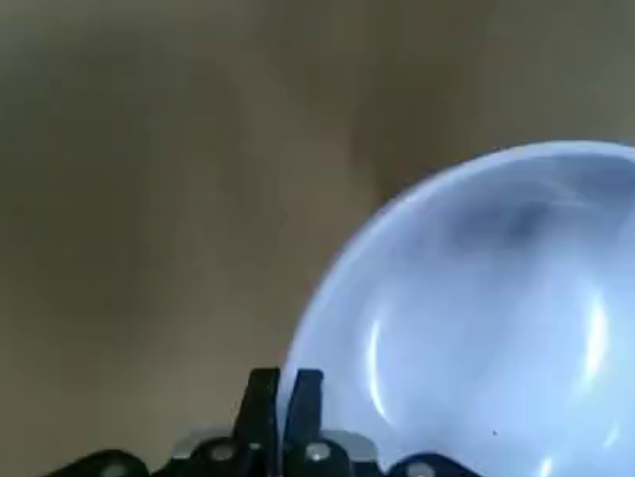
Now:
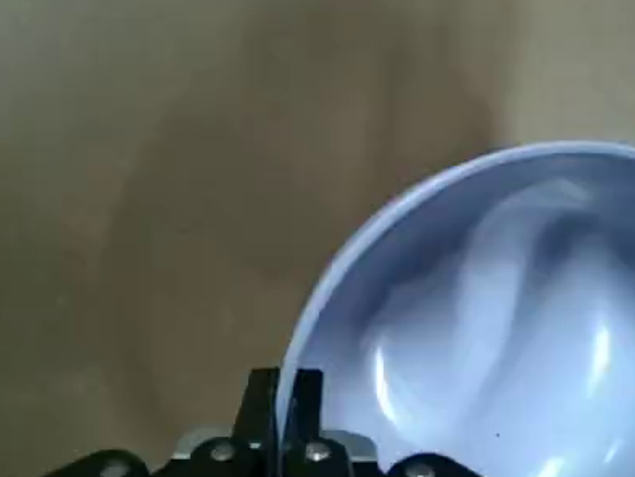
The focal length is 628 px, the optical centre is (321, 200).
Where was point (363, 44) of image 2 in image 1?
[464, 4]
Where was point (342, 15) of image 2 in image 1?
out of view
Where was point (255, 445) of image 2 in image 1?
on the gripper
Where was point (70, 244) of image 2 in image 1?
[262, 165]
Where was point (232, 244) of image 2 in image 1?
[374, 159]
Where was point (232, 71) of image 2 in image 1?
[372, 31]
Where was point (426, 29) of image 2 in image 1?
out of view
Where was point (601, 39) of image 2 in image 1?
out of view
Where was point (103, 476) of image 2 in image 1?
on the gripper
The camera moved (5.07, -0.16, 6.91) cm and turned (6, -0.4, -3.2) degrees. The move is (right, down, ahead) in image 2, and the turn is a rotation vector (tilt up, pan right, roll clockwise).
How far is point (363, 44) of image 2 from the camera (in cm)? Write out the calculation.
In image 1: (464, 4)
Lens distortion: small
With the camera's turn undone = (464, 4) rotated by (-6, 0.4, 3.2) degrees = (474, 82)
Shift in x = 474 − 363 = 111 px
Pixels from centre = 474 − 321 = 153 px
Depth = (focal length × move right − pixels from centre × move ahead) / shift = (628 × 5.07 − 153 × 6.91) / 111 = (3183.96 − 1057.23) / 111 = 2126.73 / 111 = 19.2 cm
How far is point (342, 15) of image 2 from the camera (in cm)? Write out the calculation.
In image 1: out of view, so can't triangulate
Depth by eye ≈ 18.7 cm
